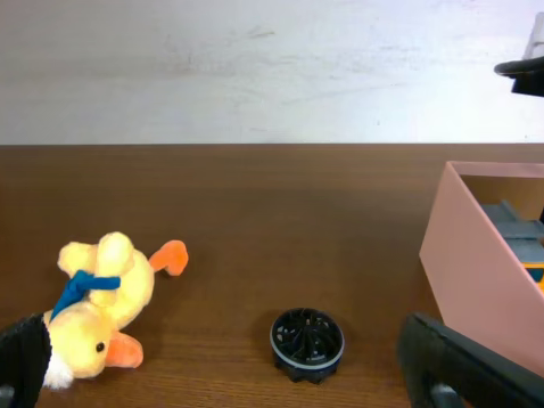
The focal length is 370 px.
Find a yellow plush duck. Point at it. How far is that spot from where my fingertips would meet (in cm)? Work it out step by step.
Where the fingertips would meet: at (222, 334), depth ≈ 9.5 cm
Yellow plush duck: at (108, 269), depth ≈ 27.7 cm
Ahead = object depth - fingertip depth = 27.7 - 9.5 = 18.2 cm
Right of the fingertips ≈ -8.7 cm
Down from the fingertips ≈ 1.5 cm
Straight-line distance = sqrt(ahead^2 + right^2 + down^2) = sqrt(18.2^2 + (-8.7)^2 + 1.5^2) = 20.2 cm
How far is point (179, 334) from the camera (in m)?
0.30
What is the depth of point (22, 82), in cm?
62.3
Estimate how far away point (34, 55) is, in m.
0.60
